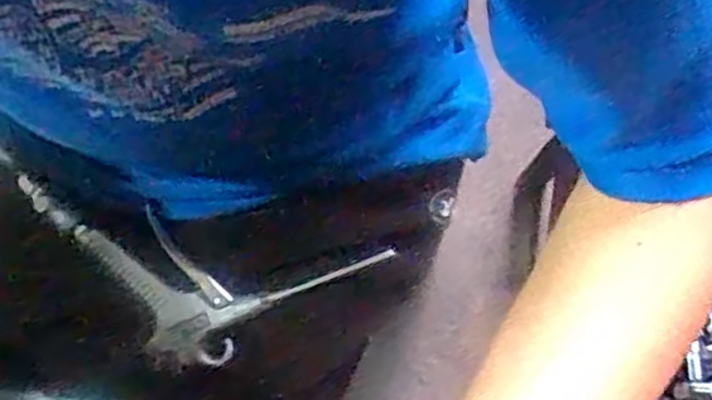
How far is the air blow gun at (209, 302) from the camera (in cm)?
50.3
